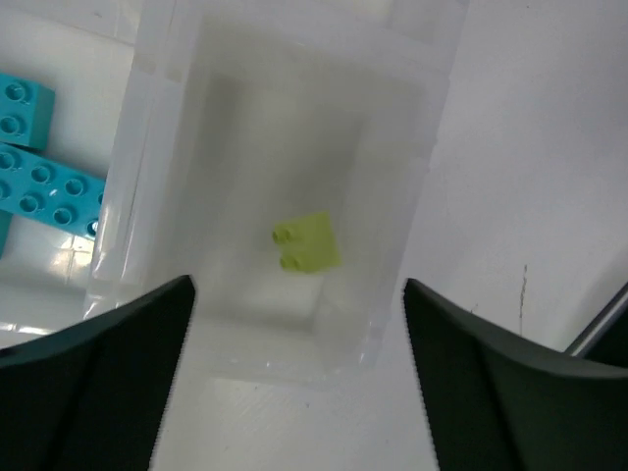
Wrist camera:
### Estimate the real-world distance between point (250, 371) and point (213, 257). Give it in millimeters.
About 72 millimeters.

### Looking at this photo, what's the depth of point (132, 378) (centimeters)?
About 10.1 centimeters.

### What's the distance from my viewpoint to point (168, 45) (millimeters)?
About 147 millimeters.

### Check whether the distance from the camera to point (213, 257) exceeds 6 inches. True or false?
True.

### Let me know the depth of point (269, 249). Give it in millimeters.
About 244 millimeters.

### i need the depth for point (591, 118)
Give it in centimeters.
About 28.7 centimeters.

